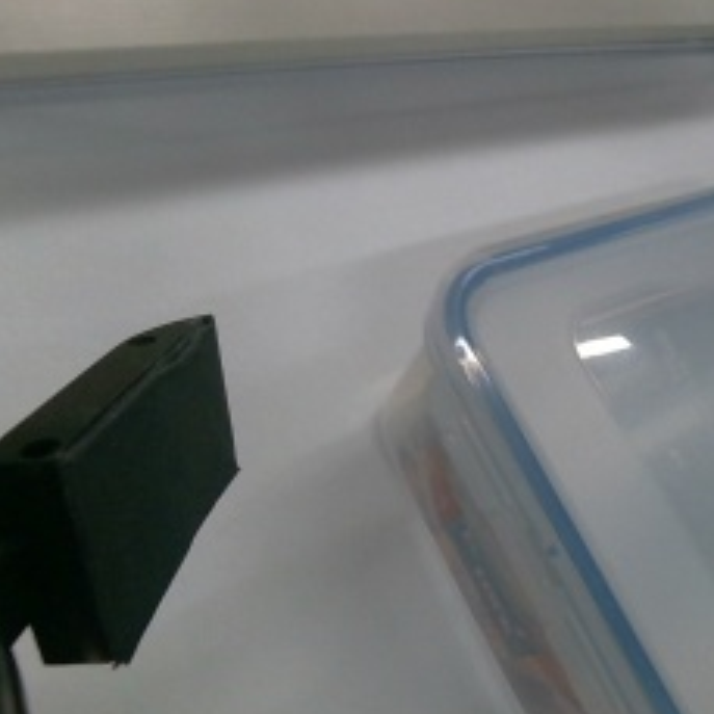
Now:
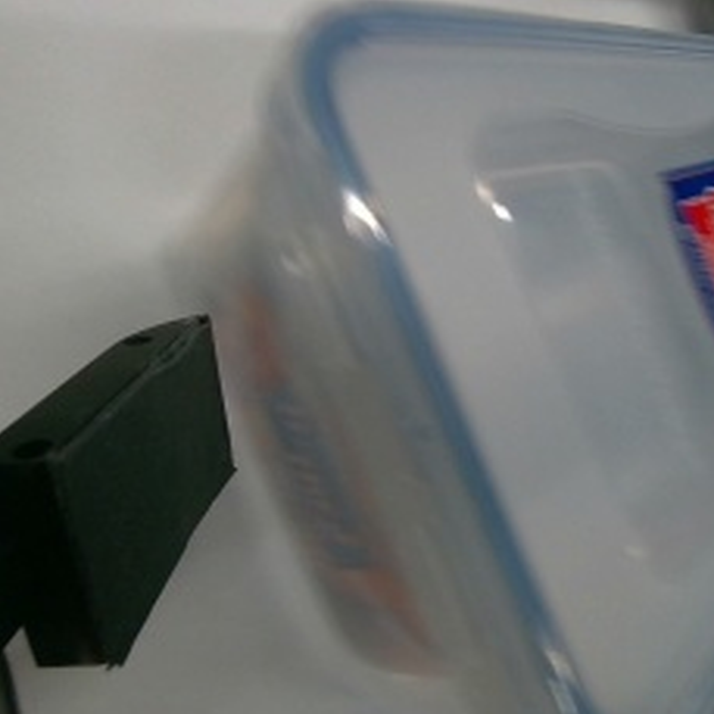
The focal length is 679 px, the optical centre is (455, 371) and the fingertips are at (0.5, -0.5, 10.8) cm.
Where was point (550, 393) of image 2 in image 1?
[658, 512]
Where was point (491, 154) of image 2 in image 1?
[584, 330]
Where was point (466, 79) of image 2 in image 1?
[569, 287]
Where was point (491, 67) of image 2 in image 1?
[587, 271]
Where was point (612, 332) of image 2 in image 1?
[711, 454]
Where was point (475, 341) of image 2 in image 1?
[586, 474]
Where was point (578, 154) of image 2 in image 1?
[661, 312]
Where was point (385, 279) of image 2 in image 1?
[507, 431]
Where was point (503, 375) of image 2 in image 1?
[611, 499]
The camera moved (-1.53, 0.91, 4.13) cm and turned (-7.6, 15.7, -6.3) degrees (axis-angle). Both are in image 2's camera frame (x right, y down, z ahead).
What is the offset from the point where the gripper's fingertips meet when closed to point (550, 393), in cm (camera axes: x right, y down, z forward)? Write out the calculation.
Match in image 1: (658, 512)
Lens distortion: small
Without the rotation = (658, 512) rotated by (7.6, -15.7, 6.3) degrees = (454, 426)
Disparity in x = 454 - 550 = -96 px
Pixels from centre = 454 - 455 = -1 px
Depth = (focal length * move right - pixels from centre * move ahead) / disparity = (679 * (-1.53) - (-1) * 4.13) / (-96) = (-1038.87 - (-4.13)) / (-96) = -1034.74 / (-96) = 10.8 cm
Right of the camera = (x - centre x) * depth / focal length = (550 - 455) * 10.8 / 679 = 1.5 cm
Down from the camera = (y - centre y) * depth / focal length = (393 - 371) * 10.8 / 679 = 0.3 cm
Offset = (right, down, depth) - fingertips = (1.5, 0.3, 10.8) - (0.5, -0.5, 10.8) = (1.0, 0.8, 0.0) cm
Between the fingers? yes
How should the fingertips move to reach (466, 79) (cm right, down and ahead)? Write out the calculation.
Match in image 1: (569, 287)
Lens distortion: small
Without the rotation = (569, 287) rotated by (7.6, -15.7, 6.3) degrees = (396, 197)
Disparity in y = 197 - 79 = 118 px
Pixels from centre = 197 - 371 = -174 px
Depth = (focal length * move down - pixels from centre * move ahead) / disparity = (679 * 0.91 - (-174) * 4.13) / 118 = (617.89 - (-718.62)) / 118 = 1336.51 / 118 = 11.3 cm
Right of the camera = (x - centre x) * depth / focal length = (466 - 455) * 11.3 / 679 = 0.2 cm
Down from the camera = (y - centre y) * depth / focal length = (79 - 371) * 11.3 / 679 = -4.9 cm
Offset = (right, down, depth) - fingertips = (0.2, -4.9, 11.3) - (0.5, -0.5, 10.8) = (-0.3, -4.4, 0.5) cm
Between the fingers? no
